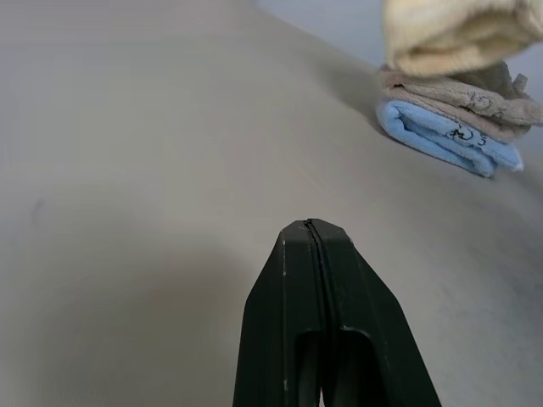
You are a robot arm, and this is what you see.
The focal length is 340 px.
What's the distance from my viewpoint to the yellow towel located at (458, 35)?
=> ~0.301 meters
What's the z-distance of the surface at (387, 314) from the camera?
=> ~0.062 meters
Depth check: is the surface at (399, 112) in front of the surface at (527, 33) from the camera's point of view?
=> no
How far does the surface at (455, 179) lie from the point of view of this shot?
=> ~0.346 meters
Which one's further back, the surface at (317, 389) or the surface at (428, 153)?
=> the surface at (428, 153)
Estimate how far the yellow towel located at (458, 35) lies from the surface at (455, 179) in the physical scene.
=> ~0.137 meters
